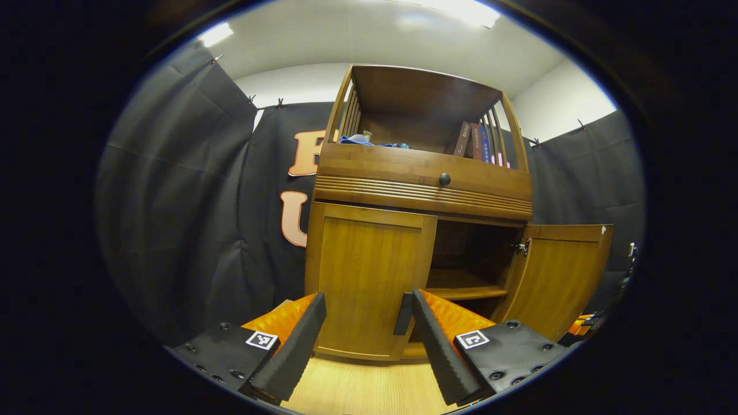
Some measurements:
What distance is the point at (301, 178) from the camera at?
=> Approximately 94.9 centimeters
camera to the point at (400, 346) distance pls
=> Approximately 37.2 centimeters
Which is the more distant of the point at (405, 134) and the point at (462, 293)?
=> The point at (405, 134)
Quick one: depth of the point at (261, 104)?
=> Approximately 100.9 centimeters
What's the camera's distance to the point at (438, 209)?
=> Approximately 36.4 centimeters
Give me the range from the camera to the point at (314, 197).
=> Approximately 39.6 centimeters
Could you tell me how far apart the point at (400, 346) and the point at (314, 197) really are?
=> Approximately 50.1 centimeters
